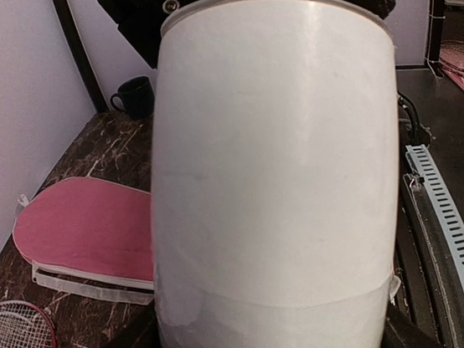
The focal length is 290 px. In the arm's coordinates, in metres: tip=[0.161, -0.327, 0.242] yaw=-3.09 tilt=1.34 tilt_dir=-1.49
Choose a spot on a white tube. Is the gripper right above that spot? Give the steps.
White tube: pixel (276, 146)
Where the gripper would land: (267, 300)
Gap right in the picture ~ 0.011 m
Gap up in the picture ~ -0.005 m (measured in the arm's xy plane; from this camera angle, the point appears above the landing spot)
Picture right, in the arm's axes = (cos(yaw), sin(yaw)) = (cos(-3.09), sin(-3.09)) = (-0.999, -0.052)
Picture up, in the arm's axes = (-sin(yaw), cos(yaw)) = (0.052, -0.999)
Move = gap right * picture right + gap up * picture up = 0.011 * (-0.999, -0.052) + (-0.005) * (0.052, -0.999) = (-0.011, 0.004) m
New position = tip + move = (0.161, -0.327) + (-0.011, 0.004) = (0.150, -0.323) m
Distance to move = sqrt((-0.011)**2 + 0.004**2) = 0.012 m
Lined up (within 0.02 m)? 0.012 < 0.02, so yes
